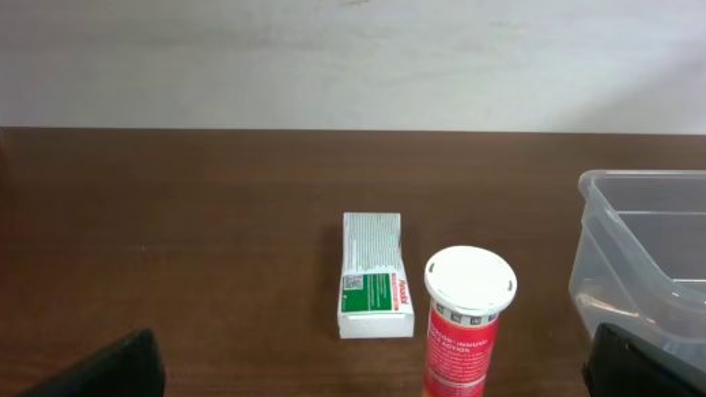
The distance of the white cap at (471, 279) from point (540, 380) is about 16.5cm.
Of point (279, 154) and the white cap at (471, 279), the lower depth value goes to the white cap at (471, 279).
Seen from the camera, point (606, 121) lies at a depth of 59.5cm.
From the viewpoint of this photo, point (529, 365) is 28.6cm away.
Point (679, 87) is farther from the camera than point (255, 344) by 25.4cm.
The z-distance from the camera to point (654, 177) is 29.4cm.
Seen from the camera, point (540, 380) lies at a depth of 27.7cm.
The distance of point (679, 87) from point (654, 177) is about 37.9cm.
